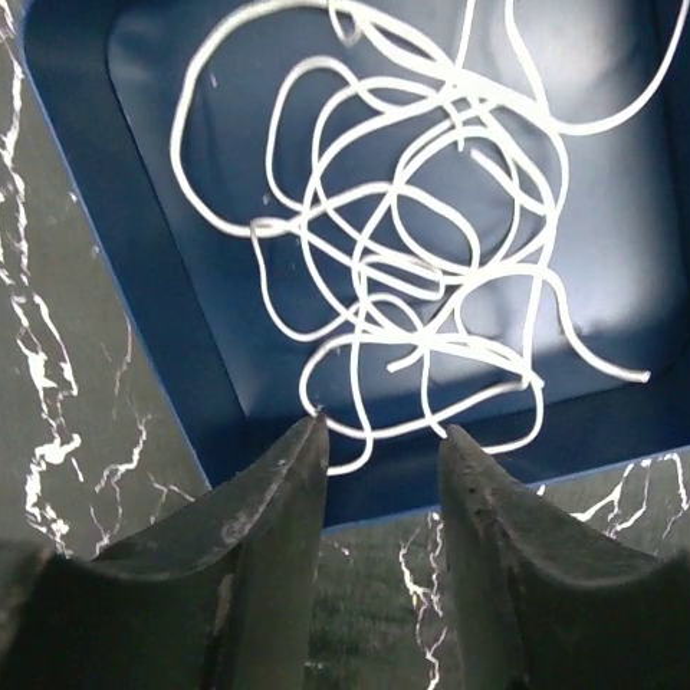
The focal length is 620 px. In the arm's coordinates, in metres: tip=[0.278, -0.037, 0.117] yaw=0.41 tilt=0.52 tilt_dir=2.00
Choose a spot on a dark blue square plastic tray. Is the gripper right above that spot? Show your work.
Dark blue square plastic tray: pixel (651, 259)
Spot straight below the gripper: (385, 308)
Error right in the image ≈ 0.100 m
Error up in the image ≈ 0.020 m
Image right, in the arm's axes = (cos(yaw), sin(yaw)) = (cos(0.41), sin(0.41)) = (0.917, 0.399)
Image up, in the arm's axes = (-sin(yaw), cos(yaw)) = (-0.399, 0.917)
Move = error right × image right + error up × image up = 0.100 × (0.917, 0.399) + 0.020 × (-0.399, 0.917) = (0.084, 0.058) m
New position = tip + move = (0.278, -0.037) + (0.084, 0.058) = (0.362, 0.021) m
Length of the move = √(0.084² + 0.058²) = 0.102 m
Lined up (within 0.02 m)? 0.102 ≥ 0.02, so no
